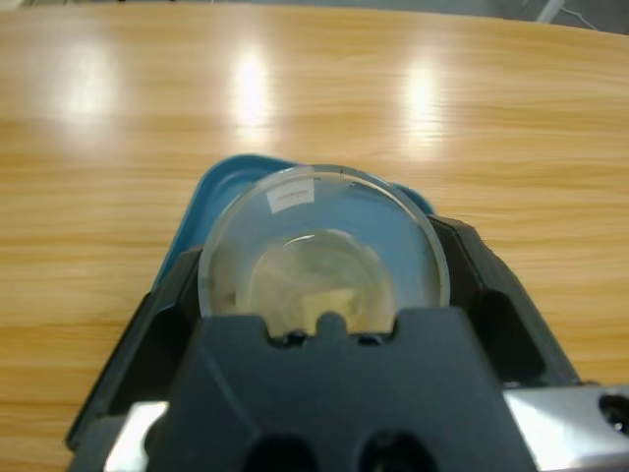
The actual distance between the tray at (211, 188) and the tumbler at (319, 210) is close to 0.132 m.
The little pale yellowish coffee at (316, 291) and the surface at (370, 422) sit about 0.057 m from each other.
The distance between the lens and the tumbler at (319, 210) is 0.101 m.
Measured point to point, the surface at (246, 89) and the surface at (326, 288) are 0.226 m apart.
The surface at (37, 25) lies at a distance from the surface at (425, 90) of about 0.383 m.
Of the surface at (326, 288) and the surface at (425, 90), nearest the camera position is the surface at (326, 288).
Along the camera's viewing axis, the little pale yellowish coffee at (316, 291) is 0.097 m out.
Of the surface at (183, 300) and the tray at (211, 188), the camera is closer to the surface at (183, 300).
